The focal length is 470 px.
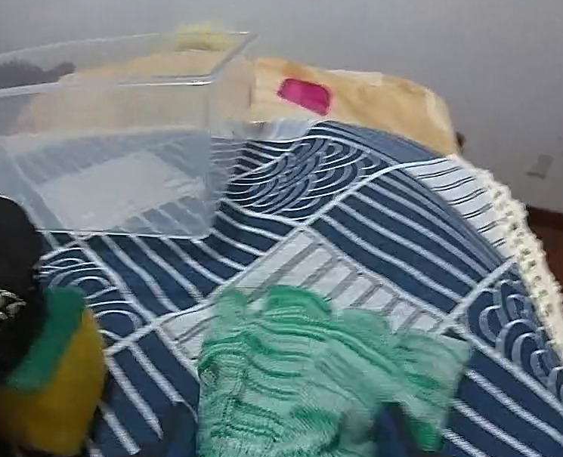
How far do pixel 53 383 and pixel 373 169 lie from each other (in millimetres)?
175

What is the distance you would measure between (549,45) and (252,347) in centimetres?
168.8

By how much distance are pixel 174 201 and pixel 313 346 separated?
0.098m

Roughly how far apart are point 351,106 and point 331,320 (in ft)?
2.145

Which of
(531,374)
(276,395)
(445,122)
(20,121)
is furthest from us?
(445,122)

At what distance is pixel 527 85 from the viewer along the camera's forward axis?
4.709 feet

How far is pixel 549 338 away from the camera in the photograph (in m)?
0.160

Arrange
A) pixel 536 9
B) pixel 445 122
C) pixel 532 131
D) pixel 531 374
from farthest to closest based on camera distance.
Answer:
pixel 532 131
pixel 536 9
pixel 445 122
pixel 531 374

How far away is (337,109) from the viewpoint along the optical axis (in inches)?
28.38

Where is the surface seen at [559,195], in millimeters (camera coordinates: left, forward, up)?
(-1112, 1648, 173)

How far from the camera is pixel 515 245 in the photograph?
0.703 ft

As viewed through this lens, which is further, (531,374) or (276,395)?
(531,374)

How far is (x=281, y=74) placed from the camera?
76.5 cm

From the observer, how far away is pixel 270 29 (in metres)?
1.422

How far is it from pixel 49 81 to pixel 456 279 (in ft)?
1.031

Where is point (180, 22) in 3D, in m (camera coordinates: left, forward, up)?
(0.327, 1.417, 0.691)

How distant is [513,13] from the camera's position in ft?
4.295

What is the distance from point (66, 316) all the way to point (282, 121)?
226 millimetres

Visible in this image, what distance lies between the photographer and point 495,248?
0.201 meters

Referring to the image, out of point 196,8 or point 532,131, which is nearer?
point 196,8

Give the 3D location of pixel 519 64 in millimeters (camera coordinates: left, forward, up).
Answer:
(-806, 1399, 595)

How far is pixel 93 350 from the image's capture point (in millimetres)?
121

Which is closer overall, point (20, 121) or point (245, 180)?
point (20, 121)
